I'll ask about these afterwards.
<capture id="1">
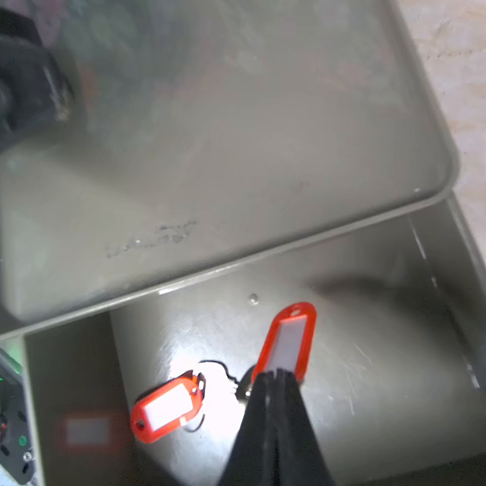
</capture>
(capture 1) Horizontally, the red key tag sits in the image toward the left.
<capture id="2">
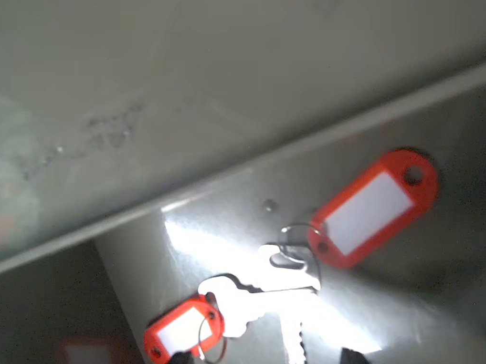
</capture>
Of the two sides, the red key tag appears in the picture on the right.
